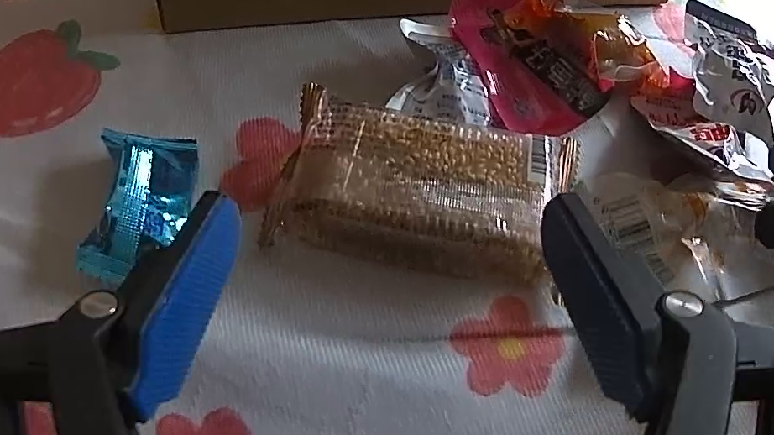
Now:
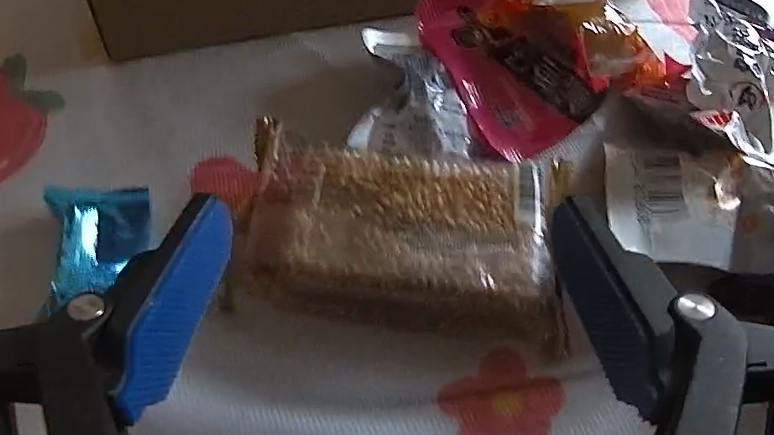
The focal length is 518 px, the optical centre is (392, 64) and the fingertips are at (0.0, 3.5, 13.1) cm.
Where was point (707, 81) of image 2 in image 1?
[709, 93]
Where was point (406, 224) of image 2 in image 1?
[433, 175]
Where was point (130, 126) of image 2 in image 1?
[181, 87]
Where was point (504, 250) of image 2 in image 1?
[517, 203]
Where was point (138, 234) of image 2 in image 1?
[188, 175]
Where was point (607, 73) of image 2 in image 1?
[615, 77]
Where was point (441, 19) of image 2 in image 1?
[472, 17]
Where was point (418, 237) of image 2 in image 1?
[443, 186]
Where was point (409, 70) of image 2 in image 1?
[439, 57]
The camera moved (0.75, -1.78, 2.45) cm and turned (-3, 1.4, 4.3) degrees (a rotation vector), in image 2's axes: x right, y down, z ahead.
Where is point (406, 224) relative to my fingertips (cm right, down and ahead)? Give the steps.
In image 1: (433, 175)
Lens distortion: small
Without the rotation = (433, 175) rotated by (3, -1.4, -4.3) degrees = (427, 144)
Disparity in y = 144 - 224 = -80 px
Pixels from centre = 144 - 64 = 80 px
Depth = (focal length × move down - pixels from centre × move ahead) / disparity = (518 × (-1.78) - 80 × 2.45) / (-80) = (-922.04 - 196) / (-80) = -1118.04 / (-80) = 14.0 cm
Right of the camera ≈ 0.4 cm
Down from the camera ≈ 4.5 cm
Offset = (right, down, depth) - fingertips = (0.4, 4.5, 14.0) - (0.0, 3.5, 13.1) = (0.4, 1.0, 0.9) cm
If I closed now, would that point be between the fingertips? maybe
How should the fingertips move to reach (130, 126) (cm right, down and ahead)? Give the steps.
In image 1: (181, 87)
Lens distortion: large, but it mostly cancels out here
Without the rotation = (181, 87) rotated by (3, -1.4, -4.3) degrees = (168, 76)
Disparity in y = 76 - 126 = -50 px
Pixels from centre = 76 - 64 = 12 px
Depth = (focal length × move down - pixels from centre × move ahead) / disparity = (518 × (-1.78) - 12 × 2.45) / (-50) = (-922.04 - 29.4) / (-50) = -951.44 / (-50) = 19.0 cm
Right of the camera ≈ -10.7 cm
Down from the camera ≈ 2.5 cm
Offset = (right, down, depth) - fingertips = (-10.7, 2.5, 19.0) - (0.0, 3.5, 13.1) = (-10.7, -1.0, 5.9) cm
If I closed now, would that point be between the fingertips? no
